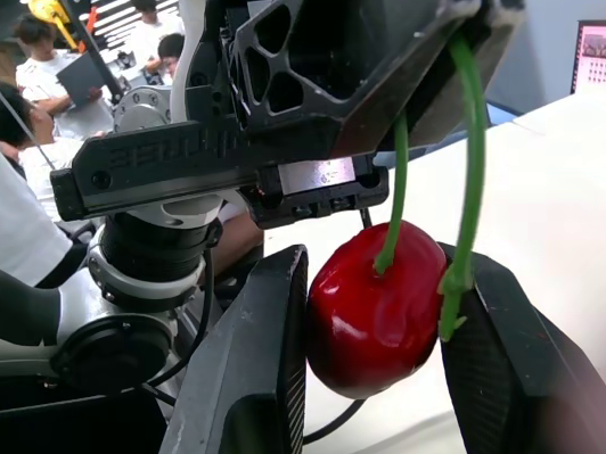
Am I right that the surface at (166,281) is closer to the camera than the surface at (445,281), or not?
A. No B. Yes
A. No

Find the distance between the surface at (579,44) and the camera.
A. 42 centimeters B. 193 centimeters C. 90 centimeters D. 413 centimeters
C. 90 centimeters

the surface at (175,140) or the surface at (423,286) nearer to camera
A. the surface at (423,286) B. the surface at (175,140)
A. the surface at (423,286)

Looking at this photo, what's the depth of the surface at (486,348)?
A. 4 centimeters B. 11 centimeters C. 6 centimeters D. 2 centimeters
C. 6 centimeters

What's the z-distance of the surface at (322,122) from the camera?
A. 73 centimeters B. 7 centimeters C. 34 centimeters D. 15 centimeters
B. 7 centimeters

How distant is the surface at (423,286) from the surface at (175,140)?
A. 8 centimeters B. 13 centimeters
A. 8 centimeters

